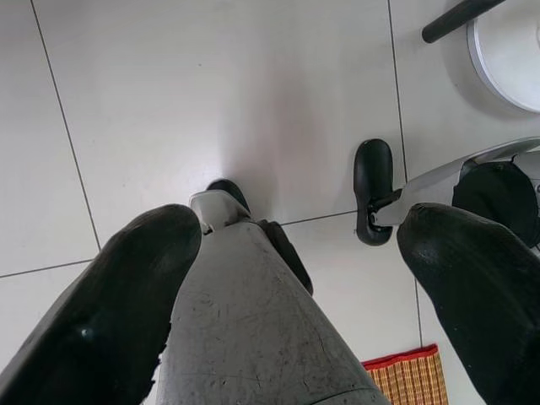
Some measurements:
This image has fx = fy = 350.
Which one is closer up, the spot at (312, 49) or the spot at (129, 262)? The spot at (129, 262)
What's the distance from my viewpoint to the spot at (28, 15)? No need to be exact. 53cm
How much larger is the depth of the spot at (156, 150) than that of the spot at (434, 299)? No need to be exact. 48cm
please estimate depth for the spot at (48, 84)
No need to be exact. 55cm
